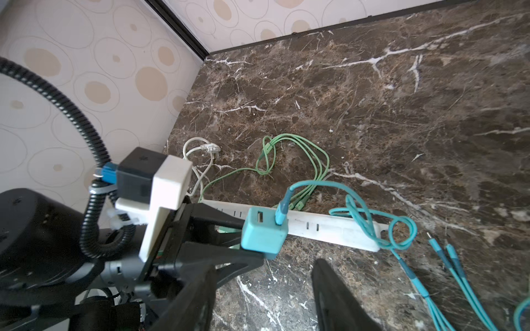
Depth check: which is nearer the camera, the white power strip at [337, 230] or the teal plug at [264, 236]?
the teal plug
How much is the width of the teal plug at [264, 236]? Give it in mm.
41 mm
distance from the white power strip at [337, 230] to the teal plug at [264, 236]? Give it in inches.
3.9 in
